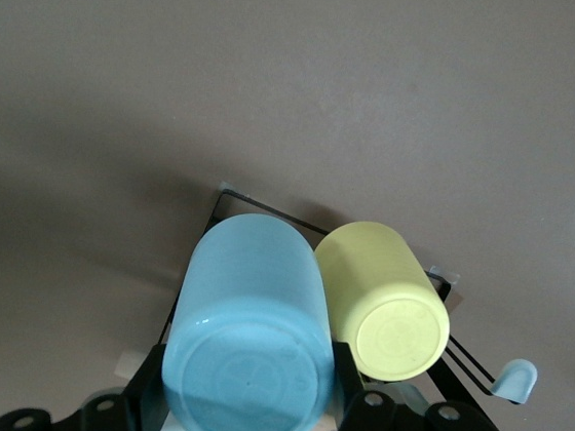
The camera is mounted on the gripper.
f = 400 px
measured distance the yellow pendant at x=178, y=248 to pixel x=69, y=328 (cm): not in this picture
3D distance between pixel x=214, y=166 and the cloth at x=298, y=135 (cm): cloth not found
